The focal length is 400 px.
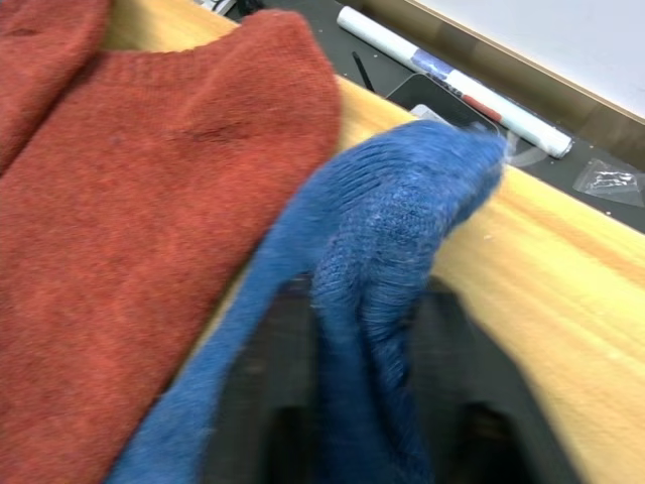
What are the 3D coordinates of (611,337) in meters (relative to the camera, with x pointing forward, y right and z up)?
(0.095, 0.070, -0.024)

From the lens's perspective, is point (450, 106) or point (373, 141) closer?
point (373, 141)

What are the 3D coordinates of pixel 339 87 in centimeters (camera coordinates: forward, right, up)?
(11.7, 0.5, 4.5)

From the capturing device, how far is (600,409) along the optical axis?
0.295ft

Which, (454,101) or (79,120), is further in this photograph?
(454,101)

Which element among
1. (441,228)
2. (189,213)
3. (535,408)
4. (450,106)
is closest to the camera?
(535,408)

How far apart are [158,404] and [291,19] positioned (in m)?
0.115

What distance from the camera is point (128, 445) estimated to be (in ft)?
0.313

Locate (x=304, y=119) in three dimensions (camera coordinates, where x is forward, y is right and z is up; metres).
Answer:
(0.114, -0.005, 0.034)

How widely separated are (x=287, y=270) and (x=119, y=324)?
0.154 feet

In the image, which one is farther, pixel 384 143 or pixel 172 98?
pixel 172 98

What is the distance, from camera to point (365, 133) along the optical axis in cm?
11.8

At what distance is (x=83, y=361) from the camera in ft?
0.330

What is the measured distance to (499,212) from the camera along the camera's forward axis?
0.348 feet

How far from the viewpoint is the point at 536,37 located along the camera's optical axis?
2.443 feet

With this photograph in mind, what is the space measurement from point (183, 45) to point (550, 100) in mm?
908

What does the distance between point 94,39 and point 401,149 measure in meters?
0.113

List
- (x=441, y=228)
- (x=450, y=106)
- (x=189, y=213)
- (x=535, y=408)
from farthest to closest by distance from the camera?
1. (x=450, y=106)
2. (x=189, y=213)
3. (x=441, y=228)
4. (x=535, y=408)

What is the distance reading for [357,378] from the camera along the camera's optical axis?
0.084 metres

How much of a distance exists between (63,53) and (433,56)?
93.2cm

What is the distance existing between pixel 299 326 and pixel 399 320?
0.85 inches

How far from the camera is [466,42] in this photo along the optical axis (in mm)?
869

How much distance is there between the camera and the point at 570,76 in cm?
75.7
